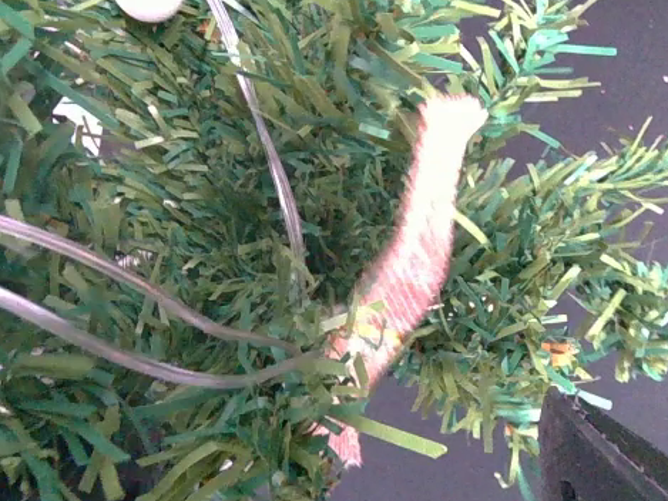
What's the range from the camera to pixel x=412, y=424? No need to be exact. 38 cm
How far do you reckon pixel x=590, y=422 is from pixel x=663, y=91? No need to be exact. 29 cm
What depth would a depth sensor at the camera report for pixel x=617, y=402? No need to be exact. 32 cm
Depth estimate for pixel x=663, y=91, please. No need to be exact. 30 cm
